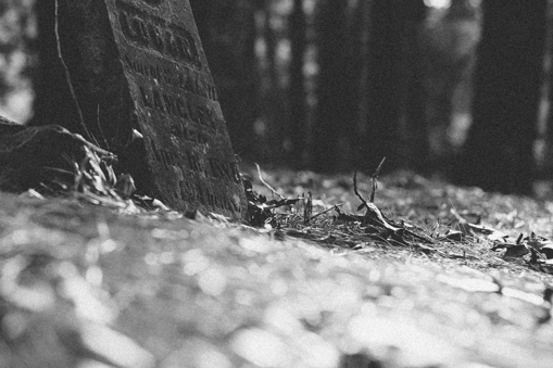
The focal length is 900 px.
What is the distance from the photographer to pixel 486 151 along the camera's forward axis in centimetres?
1081

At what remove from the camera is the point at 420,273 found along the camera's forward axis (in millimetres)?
3113

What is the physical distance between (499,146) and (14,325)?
31.6ft

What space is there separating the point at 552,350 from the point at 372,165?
449 inches

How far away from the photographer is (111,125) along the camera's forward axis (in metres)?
4.16

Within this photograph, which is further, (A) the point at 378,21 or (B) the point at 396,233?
(A) the point at 378,21

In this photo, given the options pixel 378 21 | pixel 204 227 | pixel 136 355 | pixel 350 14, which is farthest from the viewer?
pixel 350 14

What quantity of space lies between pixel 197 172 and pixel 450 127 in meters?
23.5

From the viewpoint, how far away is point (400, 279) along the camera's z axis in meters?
2.88

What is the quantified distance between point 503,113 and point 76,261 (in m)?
9.17

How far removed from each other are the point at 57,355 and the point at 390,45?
12691 millimetres

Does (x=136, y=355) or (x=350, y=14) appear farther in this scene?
(x=350, y=14)

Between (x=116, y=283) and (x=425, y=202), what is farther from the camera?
(x=425, y=202)

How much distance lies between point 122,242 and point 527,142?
938 centimetres

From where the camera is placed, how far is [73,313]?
1.81m

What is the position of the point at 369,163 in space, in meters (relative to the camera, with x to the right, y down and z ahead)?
(1.42, -0.32, 14.10)

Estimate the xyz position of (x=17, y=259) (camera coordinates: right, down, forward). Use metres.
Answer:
(-0.58, 0.17, 2.00)

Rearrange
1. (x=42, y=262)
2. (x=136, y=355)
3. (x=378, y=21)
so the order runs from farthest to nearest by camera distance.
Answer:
(x=378, y=21) > (x=42, y=262) > (x=136, y=355)

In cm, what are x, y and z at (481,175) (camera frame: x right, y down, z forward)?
(238, -11, 1085)

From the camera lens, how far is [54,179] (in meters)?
3.44

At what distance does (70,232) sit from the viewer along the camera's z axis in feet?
7.91

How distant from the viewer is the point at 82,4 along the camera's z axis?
4256 mm

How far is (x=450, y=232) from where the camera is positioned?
4.92m
